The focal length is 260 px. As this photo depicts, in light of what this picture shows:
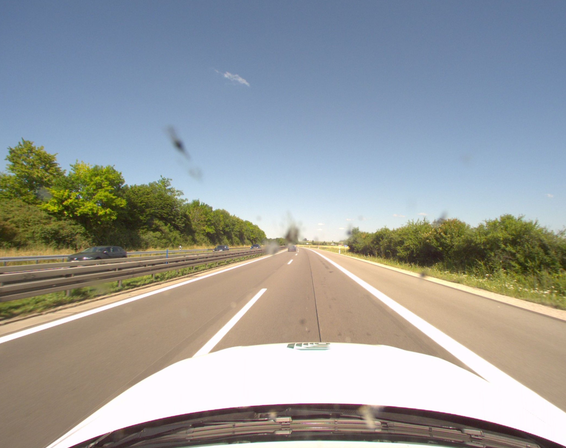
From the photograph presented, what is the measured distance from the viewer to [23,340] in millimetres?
4584

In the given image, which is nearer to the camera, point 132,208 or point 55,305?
point 55,305

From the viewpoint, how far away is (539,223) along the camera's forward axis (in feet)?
38.2

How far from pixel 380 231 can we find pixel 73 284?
2697 cm

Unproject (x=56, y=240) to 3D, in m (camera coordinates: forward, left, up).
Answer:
(28.65, 22.57, -1.70)

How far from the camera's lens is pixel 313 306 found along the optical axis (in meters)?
6.33

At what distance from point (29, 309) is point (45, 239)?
2685 cm

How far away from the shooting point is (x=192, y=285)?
10463mm

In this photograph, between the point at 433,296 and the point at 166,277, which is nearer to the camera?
the point at 433,296

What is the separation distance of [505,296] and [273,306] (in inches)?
263

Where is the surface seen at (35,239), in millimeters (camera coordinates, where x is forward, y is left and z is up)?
(26839, 22999, -1563)

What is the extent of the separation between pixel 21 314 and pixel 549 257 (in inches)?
625

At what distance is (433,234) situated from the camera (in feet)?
53.0

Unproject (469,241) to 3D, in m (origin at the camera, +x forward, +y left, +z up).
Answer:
(13.76, -10.32, -0.96)

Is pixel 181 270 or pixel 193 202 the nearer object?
pixel 181 270

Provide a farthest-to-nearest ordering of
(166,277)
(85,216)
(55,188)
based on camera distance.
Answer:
1. (85,216)
2. (55,188)
3. (166,277)

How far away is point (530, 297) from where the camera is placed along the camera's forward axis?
261 inches

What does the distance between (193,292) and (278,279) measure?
3868 millimetres

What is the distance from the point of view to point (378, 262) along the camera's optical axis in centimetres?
2110

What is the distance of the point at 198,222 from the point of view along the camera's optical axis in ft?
225

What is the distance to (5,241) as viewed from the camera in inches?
942

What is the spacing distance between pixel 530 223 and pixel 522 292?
3.71m

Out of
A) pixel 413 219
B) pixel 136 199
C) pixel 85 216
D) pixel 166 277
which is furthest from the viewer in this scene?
pixel 136 199
